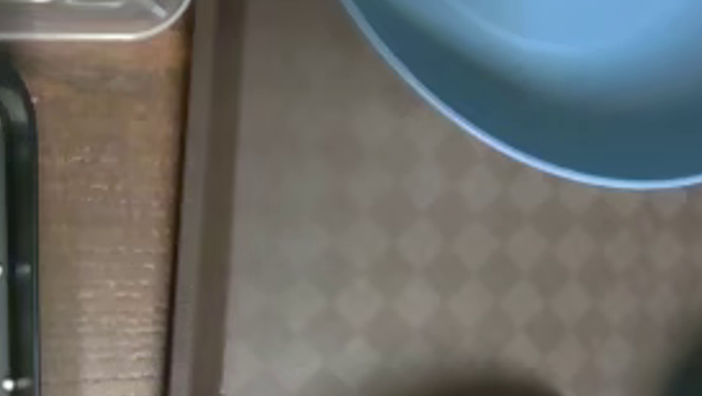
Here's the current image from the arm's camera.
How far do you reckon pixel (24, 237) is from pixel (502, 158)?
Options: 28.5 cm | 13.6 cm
13.6 cm
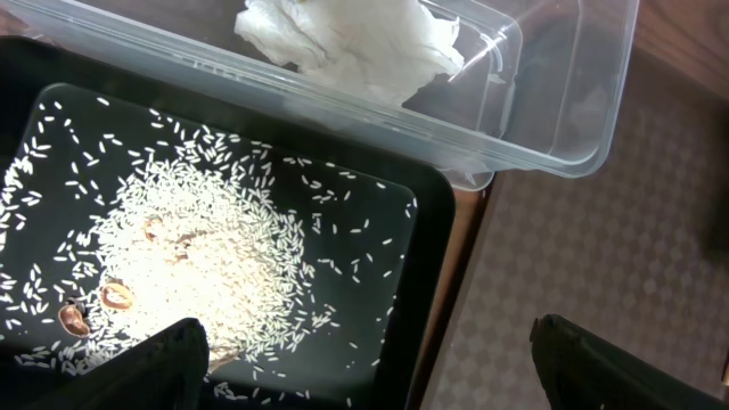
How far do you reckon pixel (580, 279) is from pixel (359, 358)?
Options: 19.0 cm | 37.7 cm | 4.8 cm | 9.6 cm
19.0 cm
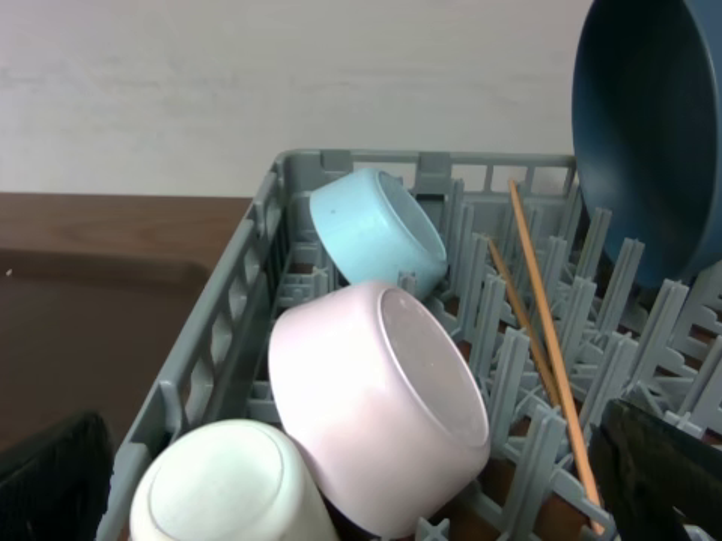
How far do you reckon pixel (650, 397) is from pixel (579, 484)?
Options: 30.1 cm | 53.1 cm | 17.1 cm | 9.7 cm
9.7 cm
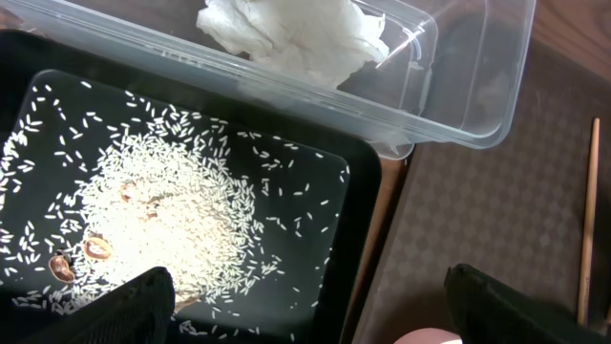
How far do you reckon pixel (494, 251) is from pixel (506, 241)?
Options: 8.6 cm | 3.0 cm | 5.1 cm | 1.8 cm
1.8 cm
